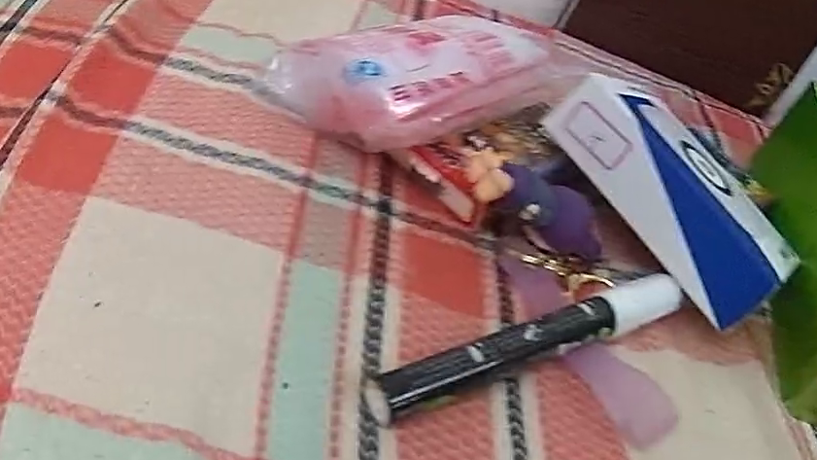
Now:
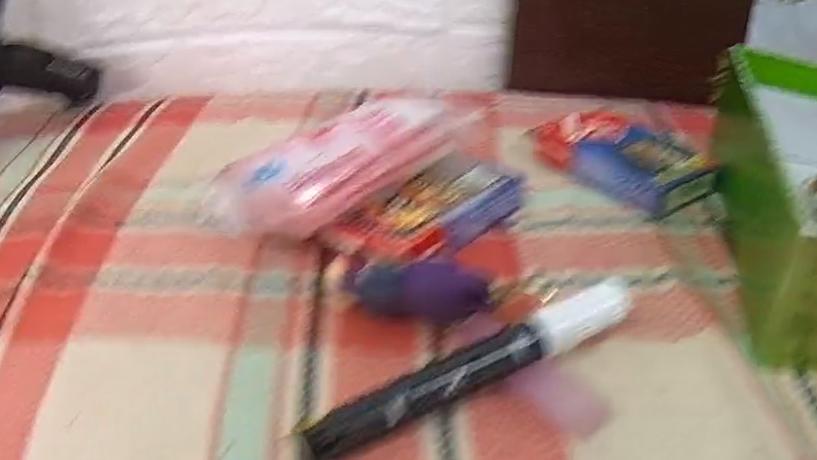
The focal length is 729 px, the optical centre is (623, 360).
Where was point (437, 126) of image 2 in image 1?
[536, 70]
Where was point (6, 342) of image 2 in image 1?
[11, 177]
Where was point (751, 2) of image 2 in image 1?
out of view
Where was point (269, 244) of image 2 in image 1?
[329, 138]
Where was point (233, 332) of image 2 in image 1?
[291, 236]
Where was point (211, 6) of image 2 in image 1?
out of view
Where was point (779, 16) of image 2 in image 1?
out of view
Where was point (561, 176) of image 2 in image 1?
hidden
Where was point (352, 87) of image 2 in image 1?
out of view
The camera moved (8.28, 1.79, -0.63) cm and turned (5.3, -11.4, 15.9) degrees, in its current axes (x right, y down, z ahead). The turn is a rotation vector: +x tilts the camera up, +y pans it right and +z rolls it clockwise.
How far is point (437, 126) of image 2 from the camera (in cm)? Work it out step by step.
Match in image 1: (536, 70)
Lens distortion: too large to triangulate
Depth by eye ≈ 32.4 cm
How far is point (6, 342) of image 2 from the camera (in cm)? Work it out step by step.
Match in image 1: (11, 177)
Lens distortion: too large to triangulate
Depth by eye ≈ 22.3 cm
